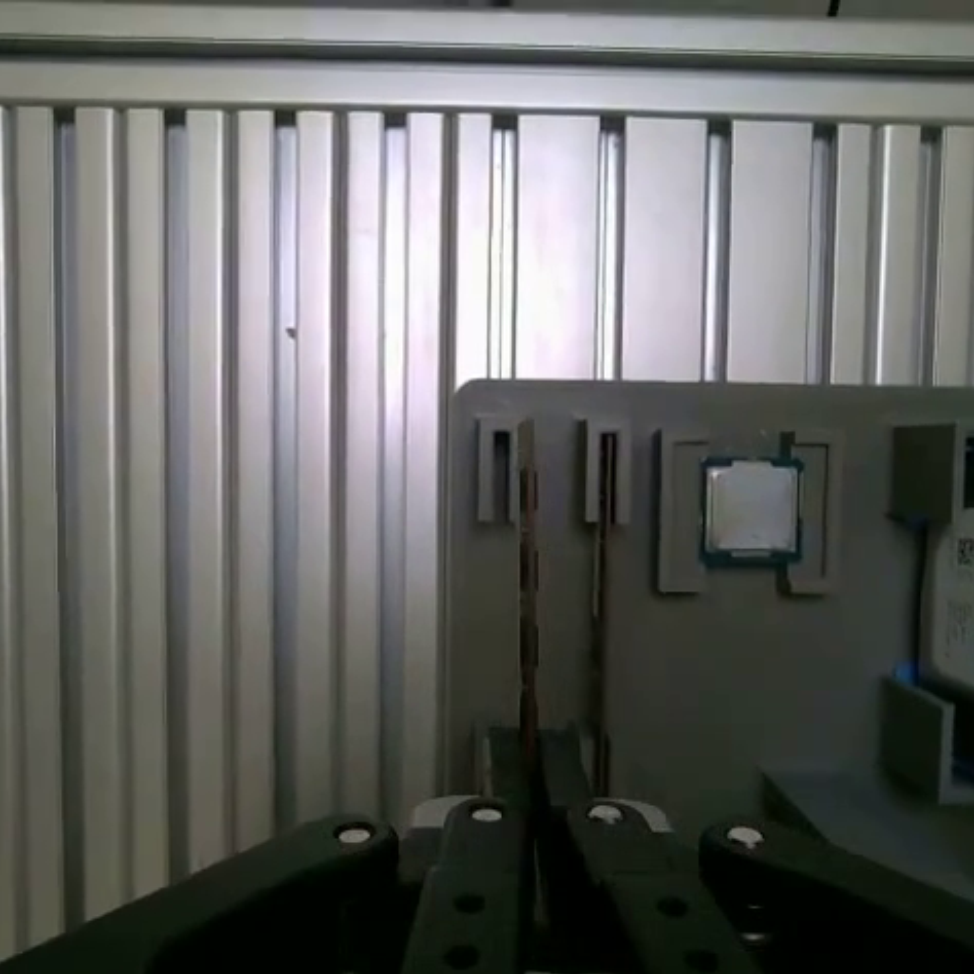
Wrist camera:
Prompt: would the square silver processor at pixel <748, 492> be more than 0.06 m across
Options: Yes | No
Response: No

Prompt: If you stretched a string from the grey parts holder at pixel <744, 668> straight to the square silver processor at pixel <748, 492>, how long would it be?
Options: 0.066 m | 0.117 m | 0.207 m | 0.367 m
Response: 0.066 m

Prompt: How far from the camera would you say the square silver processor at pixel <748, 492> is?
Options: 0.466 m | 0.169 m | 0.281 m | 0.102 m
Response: 0.281 m

